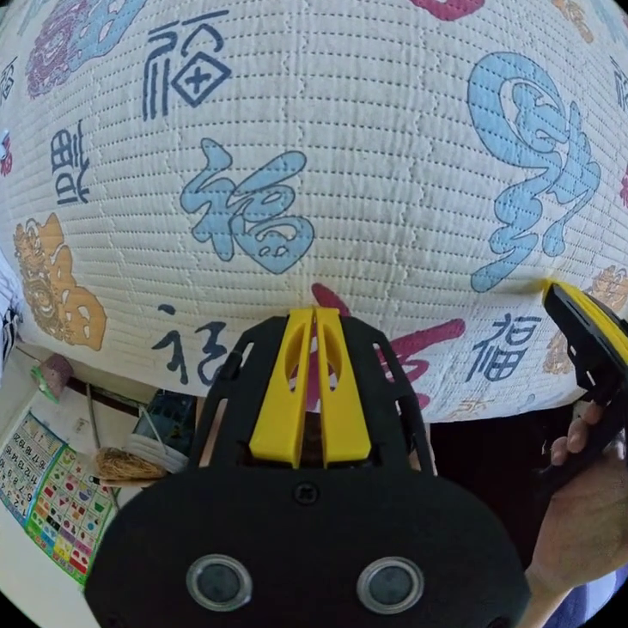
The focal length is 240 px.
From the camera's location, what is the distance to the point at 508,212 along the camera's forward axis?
133 millimetres

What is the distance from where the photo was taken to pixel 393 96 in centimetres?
10.1

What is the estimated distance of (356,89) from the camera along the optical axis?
100mm

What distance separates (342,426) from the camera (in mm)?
69

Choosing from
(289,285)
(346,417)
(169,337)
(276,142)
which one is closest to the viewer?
(346,417)

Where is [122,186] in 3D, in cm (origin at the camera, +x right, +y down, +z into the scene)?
(-14.4, -9.3, 13.1)

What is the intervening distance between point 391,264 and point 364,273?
2.1cm

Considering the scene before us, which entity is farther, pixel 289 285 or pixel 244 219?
pixel 289 285

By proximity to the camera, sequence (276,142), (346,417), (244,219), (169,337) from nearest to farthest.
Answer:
1. (346,417)
2. (276,142)
3. (244,219)
4. (169,337)

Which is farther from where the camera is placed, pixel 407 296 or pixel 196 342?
pixel 196 342

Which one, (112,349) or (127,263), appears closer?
(127,263)

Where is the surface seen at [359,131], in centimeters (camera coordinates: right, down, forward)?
(2.7, -10.6, 11.5)

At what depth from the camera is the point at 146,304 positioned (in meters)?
0.197

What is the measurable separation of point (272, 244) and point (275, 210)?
0.024 m

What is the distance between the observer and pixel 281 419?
7.1 cm

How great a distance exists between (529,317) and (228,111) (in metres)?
0.310

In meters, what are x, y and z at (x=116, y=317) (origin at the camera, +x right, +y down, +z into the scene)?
(-0.213, 0.006, 0.209)

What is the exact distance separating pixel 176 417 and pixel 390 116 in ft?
3.932

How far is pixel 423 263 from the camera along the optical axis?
163 millimetres

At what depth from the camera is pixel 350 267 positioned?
170 millimetres

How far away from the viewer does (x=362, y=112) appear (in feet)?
0.355

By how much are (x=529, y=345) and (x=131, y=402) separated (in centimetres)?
219.0

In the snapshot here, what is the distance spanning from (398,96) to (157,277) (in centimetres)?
22.1
